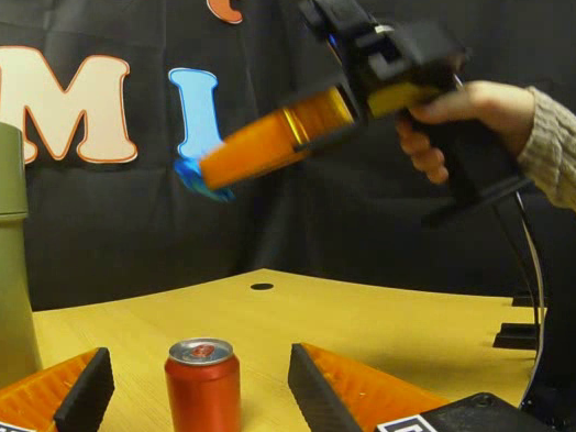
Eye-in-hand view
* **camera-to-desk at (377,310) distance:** 64.7 cm.
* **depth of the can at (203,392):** 23.0 cm.
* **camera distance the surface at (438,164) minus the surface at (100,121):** -39.8 cm.
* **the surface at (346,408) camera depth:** 9.5 cm.
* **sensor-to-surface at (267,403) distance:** 33.3 cm.
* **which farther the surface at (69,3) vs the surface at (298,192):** The surface at (298,192).
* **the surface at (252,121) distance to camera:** 102.8 cm.
